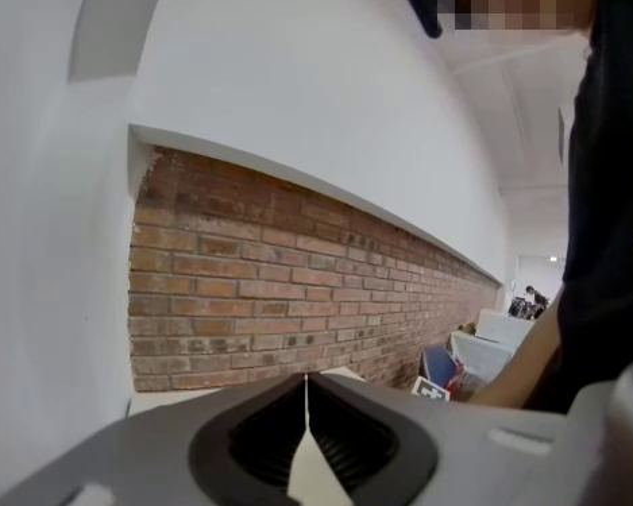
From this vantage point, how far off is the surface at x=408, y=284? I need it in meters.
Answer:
1.108 m or so.
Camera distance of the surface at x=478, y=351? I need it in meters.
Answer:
The camera is 1.409 m from the surface at x=478, y=351.
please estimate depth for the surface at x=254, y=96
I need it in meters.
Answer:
It's 0.426 m away.
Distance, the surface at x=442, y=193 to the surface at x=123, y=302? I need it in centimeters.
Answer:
141.4 cm or so.
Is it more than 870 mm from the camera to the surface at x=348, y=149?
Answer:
Nope.
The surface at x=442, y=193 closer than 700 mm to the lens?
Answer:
Nope.
